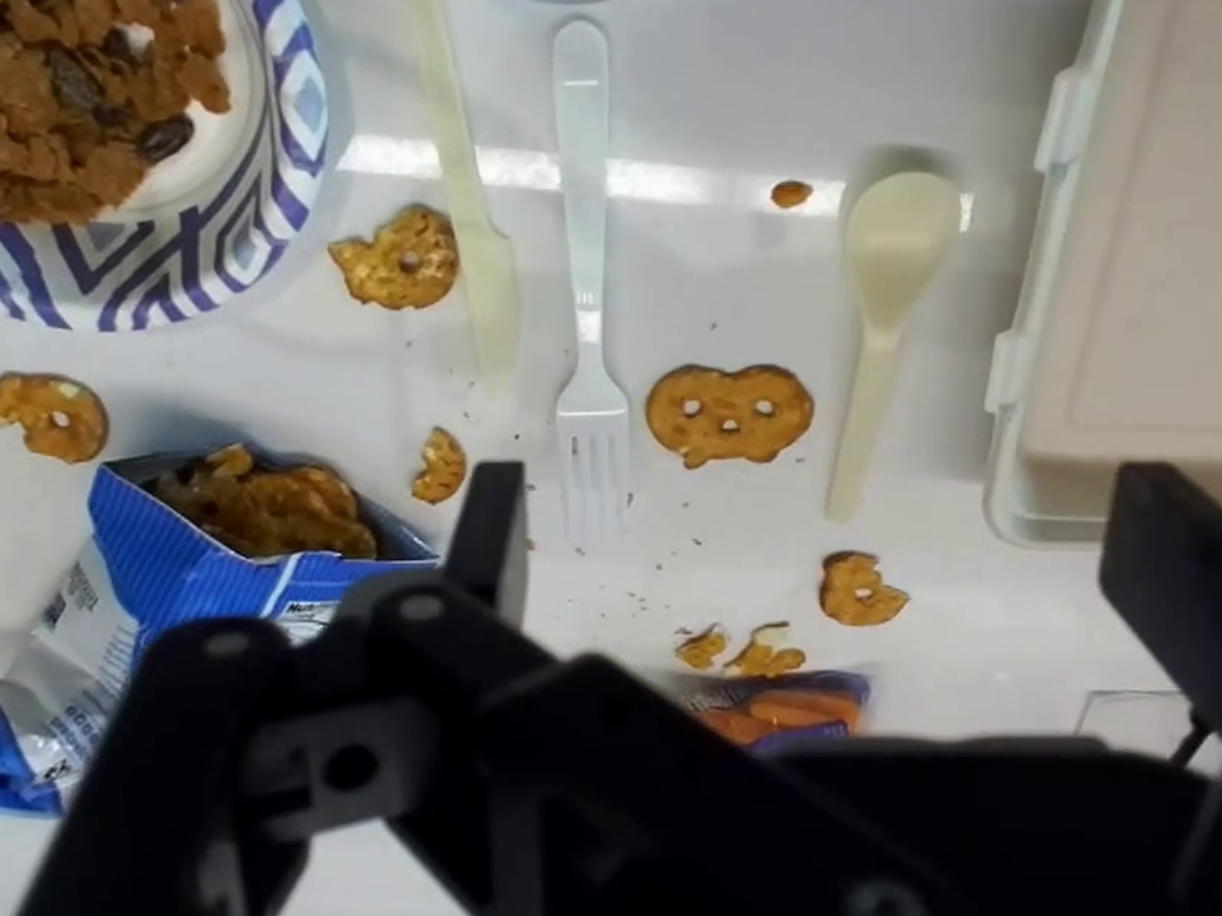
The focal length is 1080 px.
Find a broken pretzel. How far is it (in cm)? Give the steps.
Pixel: (862, 588)
Opposite edges: (818, 588), (899, 588)
Size in the image = 899 − 818 = 81 px
Actual size ≈ 3.3 cm
Depth = focal length × actual size ÷ size in the image = 1080 × 3.3 ÷ 81 = 44.0 cm
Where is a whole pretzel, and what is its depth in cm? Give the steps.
Pixel: (731, 413)
Opposite edges: (644, 417), (812, 417)
Size in the image = 812 − 644 = 168 px
Actual size ≈ 6.2 cm
Depth = focal length × actual size ÷ size in the image = 1080 × 6.2 ÷ 168 = 39.9 cm
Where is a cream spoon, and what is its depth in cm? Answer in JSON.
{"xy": [896, 262], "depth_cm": 36.5}
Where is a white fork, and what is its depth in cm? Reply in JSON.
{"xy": [583, 277], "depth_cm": 36.4}
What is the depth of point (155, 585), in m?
0.37
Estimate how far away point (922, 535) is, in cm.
43.0
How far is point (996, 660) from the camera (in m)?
0.47
